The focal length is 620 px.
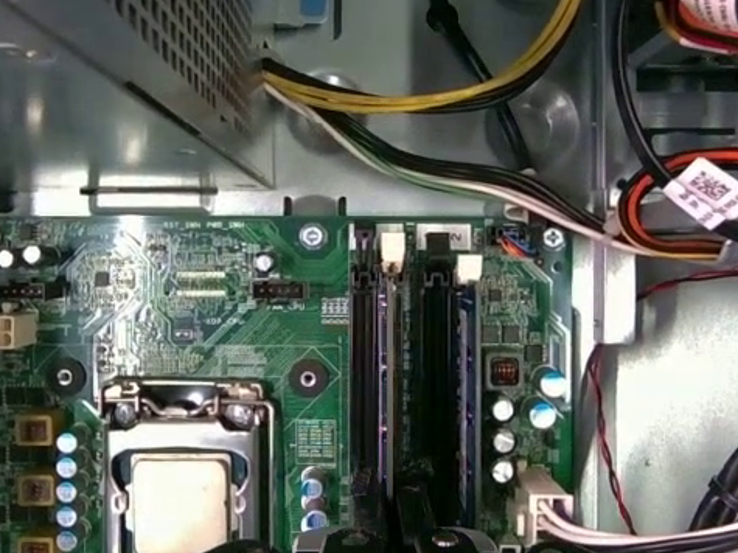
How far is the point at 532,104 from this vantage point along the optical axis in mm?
196

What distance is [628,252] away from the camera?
0.632 ft

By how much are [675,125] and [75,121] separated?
0.174m

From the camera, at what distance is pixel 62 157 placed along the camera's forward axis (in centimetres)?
13.0

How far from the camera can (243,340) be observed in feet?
0.615

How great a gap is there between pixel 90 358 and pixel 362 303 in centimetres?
8.6

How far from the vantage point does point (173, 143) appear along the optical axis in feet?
0.366

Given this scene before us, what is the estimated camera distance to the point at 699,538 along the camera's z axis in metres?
0.141

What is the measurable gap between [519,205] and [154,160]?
104mm

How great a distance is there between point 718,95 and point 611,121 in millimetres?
34

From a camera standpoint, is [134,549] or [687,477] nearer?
[134,549]

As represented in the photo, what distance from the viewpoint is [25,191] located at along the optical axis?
0.191 meters

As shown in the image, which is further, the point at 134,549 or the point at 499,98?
the point at 134,549

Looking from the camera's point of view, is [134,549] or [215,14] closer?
[215,14]

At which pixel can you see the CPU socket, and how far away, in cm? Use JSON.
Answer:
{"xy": [187, 502], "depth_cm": 18.3}

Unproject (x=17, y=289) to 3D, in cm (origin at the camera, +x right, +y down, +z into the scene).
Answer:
(-10.8, 0.4, 18.5)

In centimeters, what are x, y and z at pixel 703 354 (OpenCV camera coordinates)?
(10.9, 2.6, 20.4)

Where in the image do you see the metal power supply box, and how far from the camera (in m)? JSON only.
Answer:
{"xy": [87, 30], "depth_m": 0.061}

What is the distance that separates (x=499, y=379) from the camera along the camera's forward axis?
0.182 metres
